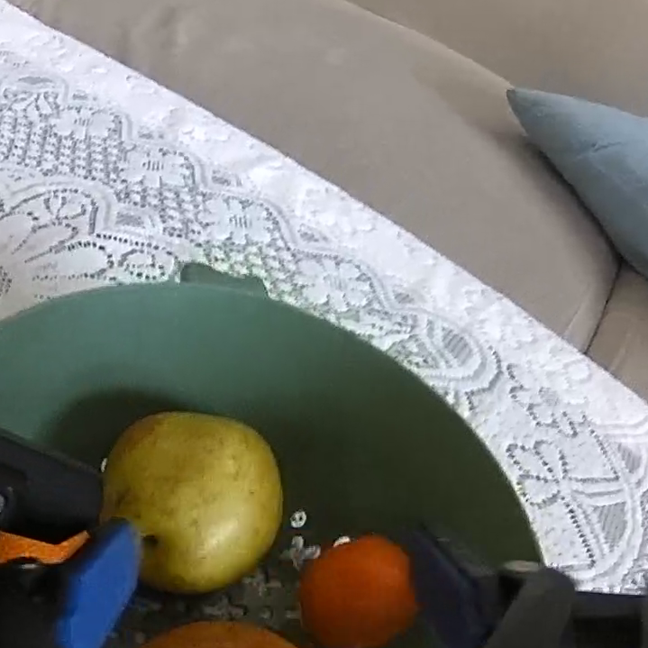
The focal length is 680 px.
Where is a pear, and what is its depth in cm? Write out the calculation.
Location: (196, 483)
Edges: (192, 413), (192, 593)
Size in pixels = 593 − 413 = 180 px
True size ≈ 5.9 cm
Depth = focal length × true size ÷ size in pixels = 680 × 5.9 ÷ 180 = 22.3 cm
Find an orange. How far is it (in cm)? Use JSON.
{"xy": [357, 597], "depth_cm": 20.8}
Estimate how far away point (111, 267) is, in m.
0.360
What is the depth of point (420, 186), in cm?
56.0
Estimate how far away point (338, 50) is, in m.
0.729
